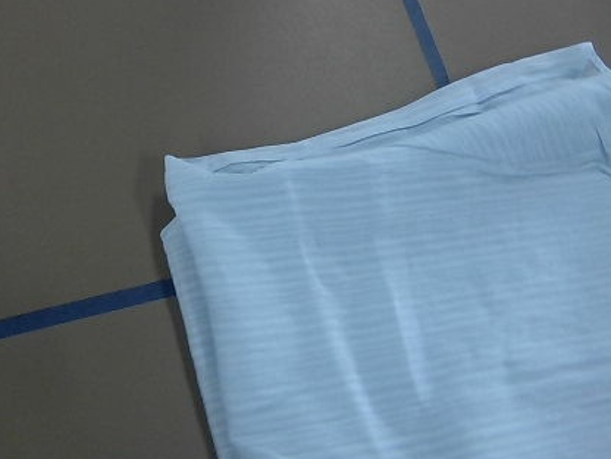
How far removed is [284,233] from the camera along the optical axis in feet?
1.271

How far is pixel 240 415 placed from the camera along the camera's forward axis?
0.357 metres

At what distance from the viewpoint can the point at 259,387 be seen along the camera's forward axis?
14.24 inches

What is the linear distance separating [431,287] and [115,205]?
0.602 ft

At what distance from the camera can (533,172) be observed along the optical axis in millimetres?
419

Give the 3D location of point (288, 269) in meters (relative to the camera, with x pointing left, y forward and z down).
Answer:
(0.010, 0.381, 0.022)

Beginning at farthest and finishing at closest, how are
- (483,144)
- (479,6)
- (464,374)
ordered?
(479,6)
(483,144)
(464,374)

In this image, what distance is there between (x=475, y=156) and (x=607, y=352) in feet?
0.428

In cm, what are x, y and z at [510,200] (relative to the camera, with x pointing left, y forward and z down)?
(-12.0, 41.2, -1.7)

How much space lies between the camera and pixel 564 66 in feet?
1.469

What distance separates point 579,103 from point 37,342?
1.153ft

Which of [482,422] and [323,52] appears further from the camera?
[323,52]

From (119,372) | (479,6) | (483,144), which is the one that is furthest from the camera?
(479,6)

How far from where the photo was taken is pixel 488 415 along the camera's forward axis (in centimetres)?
37.6

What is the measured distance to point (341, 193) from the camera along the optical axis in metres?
0.399

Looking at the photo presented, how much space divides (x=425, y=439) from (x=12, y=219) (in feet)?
0.827

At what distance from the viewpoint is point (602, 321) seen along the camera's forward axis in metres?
0.398

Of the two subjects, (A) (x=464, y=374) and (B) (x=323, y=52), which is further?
(B) (x=323, y=52)

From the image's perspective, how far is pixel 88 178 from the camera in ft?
1.255

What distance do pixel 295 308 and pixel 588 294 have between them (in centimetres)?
16.6

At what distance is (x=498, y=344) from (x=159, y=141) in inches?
8.77

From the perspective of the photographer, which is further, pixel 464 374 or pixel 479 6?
pixel 479 6

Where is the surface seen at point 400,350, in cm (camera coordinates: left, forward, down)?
(-5.1, 37.8, 6.5)
